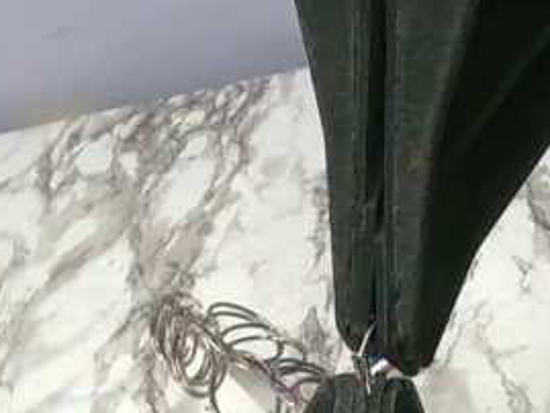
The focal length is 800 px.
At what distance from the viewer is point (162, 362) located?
56.8 centimetres

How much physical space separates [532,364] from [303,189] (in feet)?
0.834

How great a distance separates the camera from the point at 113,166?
76.5 cm

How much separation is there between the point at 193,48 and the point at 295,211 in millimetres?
251

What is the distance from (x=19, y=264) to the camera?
0.707 m

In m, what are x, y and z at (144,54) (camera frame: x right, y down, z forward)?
(-0.122, -0.144, 0.824)

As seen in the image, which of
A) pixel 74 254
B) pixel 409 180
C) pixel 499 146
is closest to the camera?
pixel 409 180

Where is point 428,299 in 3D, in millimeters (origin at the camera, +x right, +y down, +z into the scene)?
(30, 18, 153)

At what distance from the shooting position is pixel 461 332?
1.632 feet

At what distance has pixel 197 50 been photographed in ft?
2.665

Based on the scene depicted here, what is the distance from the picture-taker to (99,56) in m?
0.833

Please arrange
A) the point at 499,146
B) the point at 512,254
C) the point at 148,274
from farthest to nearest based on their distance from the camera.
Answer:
the point at 148,274, the point at 512,254, the point at 499,146

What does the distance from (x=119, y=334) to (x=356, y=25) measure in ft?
1.612

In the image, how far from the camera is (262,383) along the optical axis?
52.5 centimetres

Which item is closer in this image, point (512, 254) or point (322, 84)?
point (322, 84)

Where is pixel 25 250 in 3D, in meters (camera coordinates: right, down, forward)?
(-0.208, 0.039, 0.718)

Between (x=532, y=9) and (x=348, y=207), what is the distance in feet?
0.192

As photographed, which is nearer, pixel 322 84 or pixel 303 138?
pixel 322 84

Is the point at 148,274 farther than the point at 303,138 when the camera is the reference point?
No

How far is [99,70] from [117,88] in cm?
2.4

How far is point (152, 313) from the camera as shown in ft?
1.996

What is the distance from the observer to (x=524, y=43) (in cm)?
16.3

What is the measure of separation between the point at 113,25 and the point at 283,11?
0.531ft
